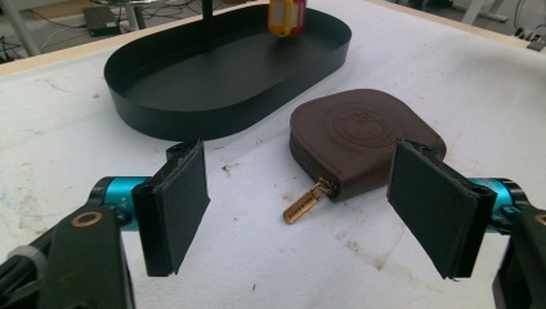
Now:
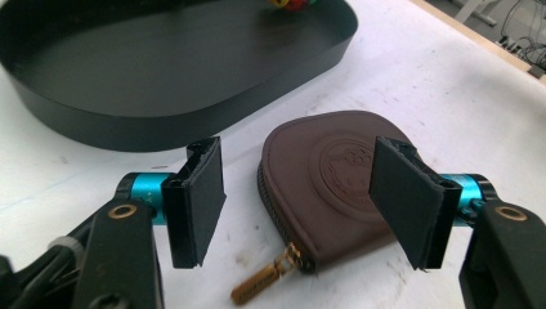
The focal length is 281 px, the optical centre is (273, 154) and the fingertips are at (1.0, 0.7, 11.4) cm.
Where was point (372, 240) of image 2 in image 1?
[384, 167]
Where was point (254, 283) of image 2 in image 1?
[298, 205]
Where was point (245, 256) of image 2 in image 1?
[289, 195]
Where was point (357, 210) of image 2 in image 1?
[367, 148]
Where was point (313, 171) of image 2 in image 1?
[329, 129]
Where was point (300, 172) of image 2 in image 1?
[319, 130]
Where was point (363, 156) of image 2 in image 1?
[367, 116]
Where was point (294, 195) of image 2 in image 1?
[317, 144]
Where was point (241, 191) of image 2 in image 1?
[279, 156]
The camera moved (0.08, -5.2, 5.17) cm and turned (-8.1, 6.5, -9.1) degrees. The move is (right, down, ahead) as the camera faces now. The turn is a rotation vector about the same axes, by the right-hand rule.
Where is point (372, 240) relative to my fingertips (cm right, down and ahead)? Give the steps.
Same point in image 1: (384, 167)
Lens distortion: small
Without the rotation = (384, 167) rotated by (8.1, -6.5, 9.1) degrees = (348, 142)
Shift in y = 142 - 240 = -98 px
Pixels from centre = 142 - 154 = -12 px
Depth = (focal length × move down - pixels from centre × move ahead) / shift = (281 × (-5.2) - (-12) × 5.17) / (-98) = (-1461.2 - (-62.04)) / (-98) = -1399.16 / (-98) = 14.3 cm
Right of the camera = (x - centre x) × depth / focal length = (372 - 273) × 14.3 / 281 = 5.0 cm
Down from the camera = (y - centre y) × depth / focal length = (240 - 154) × 14.3 / 281 = 4.4 cm
From the fingertips = (right, down, depth) - fingertips = (5.0, 4.4, 14.3) - (1.0, 0.7, 11.4) = (4.0, 3.7, 2.9) cm
Between the fingers? no
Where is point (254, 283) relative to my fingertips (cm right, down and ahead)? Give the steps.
Same point in image 1: (298, 205)
Lens distortion: small
Without the rotation = (298, 205) rotated by (8.1, -6.5, 9.1) degrees = (261, 166)
Shift in y = 166 - 283 = -117 px
Pixels from centre = 166 - 154 = 12 px
Depth = (focal length × move down - pixels from centre × move ahead) / shift = (281 × (-5.2) - 12 × 5.17) / (-117) = (-1461.2 - 62.04) / (-117) = -1523.24 / (-117) = 13.0 cm
Right of the camera = (x - centre x) × depth / focal length = (254 - 273) × 13.0 / 281 = -0.9 cm
Down from the camera = (y - centre y) × depth / focal length = (283 - 154) × 13.0 / 281 = 6.0 cm
From the fingertips = (right, down, depth) - fingertips = (-0.9, 6.0, 13.0) - (1.0, 0.7, 11.4) = (-1.9, 5.3, 1.6) cm
Between the fingers? no
